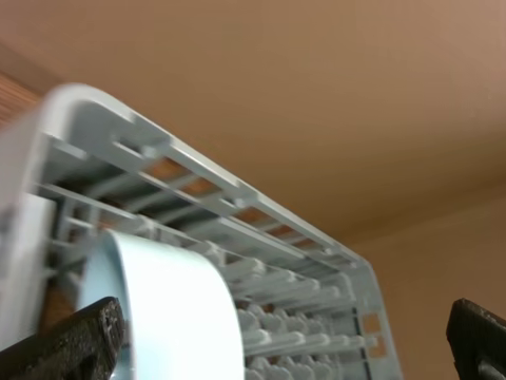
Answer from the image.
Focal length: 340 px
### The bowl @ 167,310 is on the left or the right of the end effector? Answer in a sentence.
Relative to my fingers, the bowl @ 167,310 is on my left.

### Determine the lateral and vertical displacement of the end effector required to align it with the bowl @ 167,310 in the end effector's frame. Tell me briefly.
It's 0.044m left and 0.022m down.

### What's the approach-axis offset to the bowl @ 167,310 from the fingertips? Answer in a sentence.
Ignoring sideways offset, the bowl @ 167,310 is ahead of the fingertips along the gripper's pointing direction by 0.024m.

